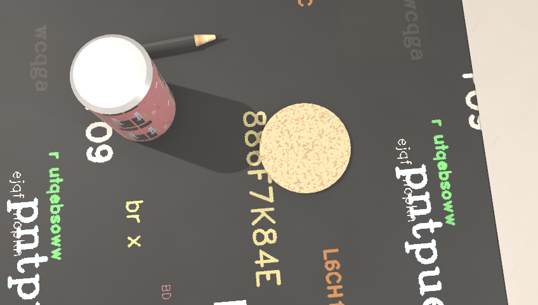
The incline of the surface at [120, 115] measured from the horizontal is 89 deg.
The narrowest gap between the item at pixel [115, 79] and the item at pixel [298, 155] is 8.8 cm.
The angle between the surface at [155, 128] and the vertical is 0 deg.
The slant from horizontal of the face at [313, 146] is 0 deg.
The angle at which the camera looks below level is 80 deg.
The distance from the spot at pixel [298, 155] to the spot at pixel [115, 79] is 19.5 cm.
